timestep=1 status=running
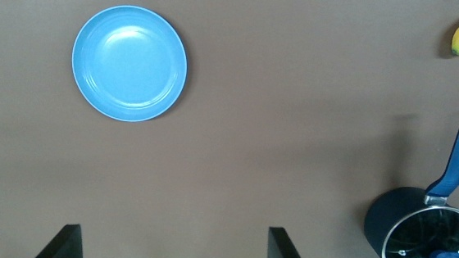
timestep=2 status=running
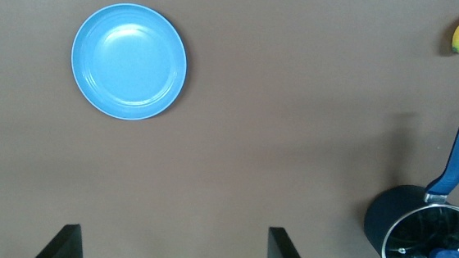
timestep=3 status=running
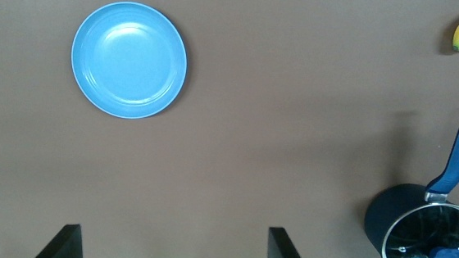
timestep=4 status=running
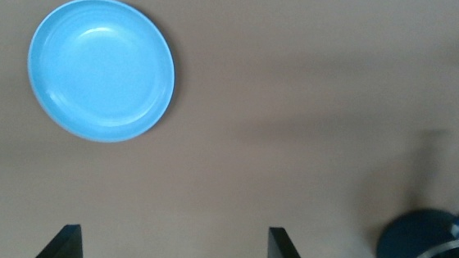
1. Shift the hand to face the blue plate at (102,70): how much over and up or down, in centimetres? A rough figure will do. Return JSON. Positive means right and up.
{"right_cm": -12, "up_cm": 10}
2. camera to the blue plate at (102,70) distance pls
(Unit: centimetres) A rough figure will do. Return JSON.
{"result_cm": 45}
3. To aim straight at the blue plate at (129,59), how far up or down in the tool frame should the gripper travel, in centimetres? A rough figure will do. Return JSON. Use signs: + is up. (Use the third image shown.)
{"up_cm": 12}
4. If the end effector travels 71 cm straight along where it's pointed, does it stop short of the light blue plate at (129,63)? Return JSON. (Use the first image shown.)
{"result": false}
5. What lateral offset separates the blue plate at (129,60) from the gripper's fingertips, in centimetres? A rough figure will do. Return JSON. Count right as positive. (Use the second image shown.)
{"right_cm": -11}
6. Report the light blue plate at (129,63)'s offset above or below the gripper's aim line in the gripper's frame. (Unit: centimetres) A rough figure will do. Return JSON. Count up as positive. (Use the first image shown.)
{"up_cm": 11}
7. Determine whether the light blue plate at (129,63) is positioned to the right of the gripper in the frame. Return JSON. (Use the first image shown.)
{"result": false}
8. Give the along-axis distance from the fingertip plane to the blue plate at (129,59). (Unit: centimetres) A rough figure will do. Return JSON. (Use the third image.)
{"result_cm": 42}
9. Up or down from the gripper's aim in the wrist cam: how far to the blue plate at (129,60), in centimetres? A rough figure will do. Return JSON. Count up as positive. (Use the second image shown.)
{"up_cm": 12}
